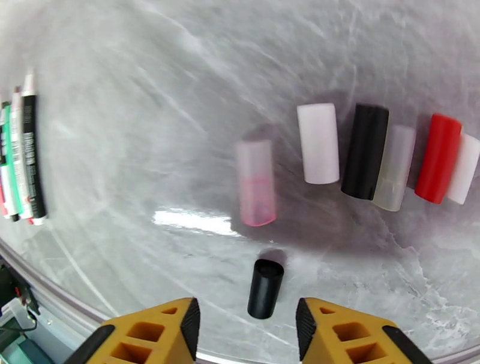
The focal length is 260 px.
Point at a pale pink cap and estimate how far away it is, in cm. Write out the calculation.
Pixel: (254, 153)
Edges: (253, 140), (259, 225)
Size in the image = √((259 - 253)² + (225 - 140)²) = 85 px
Physical size ≈ 3.6 cm
Distance = focal length × physical size / size in the image = 260 × 3.6 / 85 = 11.0 cm
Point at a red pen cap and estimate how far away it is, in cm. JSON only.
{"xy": [446, 129], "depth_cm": 8.0}
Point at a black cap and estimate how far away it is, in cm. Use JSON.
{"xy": [267, 270], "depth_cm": 11.9}
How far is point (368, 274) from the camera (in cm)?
11.7
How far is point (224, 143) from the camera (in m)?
0.117
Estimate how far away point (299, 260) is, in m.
0.124
